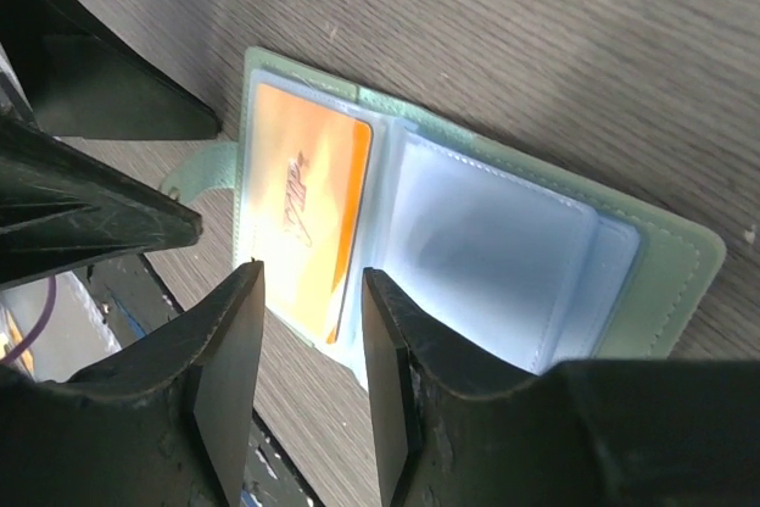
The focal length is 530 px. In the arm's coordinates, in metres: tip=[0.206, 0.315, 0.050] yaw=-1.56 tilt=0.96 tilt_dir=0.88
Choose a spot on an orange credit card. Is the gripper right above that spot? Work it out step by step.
Orange credit card: at (309, 141)
Going straight down, the gripper lands at: (377, 249)
Gap right in the image ≈ -0.030 m
Gap up in the image ≈ 0.031 m
Image right, in the arm's axes = (cos(yaw), sin(yaw)) = (cos(-1.56), sin(-1.56)) = (0.011, -1.000)
Image up, in the arm's axes = (-sin(yaw), cos(yaw)) = (1.000, 0.011)
Move = gap right · image right + gap up · image up = -0.030 · (0.011, -1.000) + 0.031 · (1.000, 0.011) = (0.031, 0.030) m
Goal = tip + move = (0.206, 0.315) + (0.031, 0.030) = (0.237, 0.345) m
Distance to move = √(0.031² + 0.030²) = 0.043 m
Lined up (within 0.02 m)? 0.043 ≥ 0.02, so no
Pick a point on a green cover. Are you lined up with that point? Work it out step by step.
Green cover: at (679, 260)
Going straight down, the gripper lands at: (377, 249)
Gap right in the image ≈ 0.078 m
Gap up in the image ≈ 0.020 m (measured in the arm's xy plane; from this camera angle, the point appears below the landing spot)
Image right, in the arm's axes = (cos(yaw), sin(yaw)) = (cos(-1.56), sin(-1.56)) = (0.011, -1.000)
Image up, in the arm's axes = (-sin(yaw), cos(yaw)) = (1.000, 0.011)
Move = gap right · image right + gap up · image up = 0.078 · (0.011, -1.000) + 0.020 · (1.000, 0.011) = (0.021, -0.078) m
Goal = tip + move = (0.206, 0.315) + (0.021, -0.078) = (0.227, 0.237) m
Distance to move = √(0.021² + (-0.078)²) = 0.081 m
Lined up (within 0.02 m)? 0.081 ≥ 0.02, so no
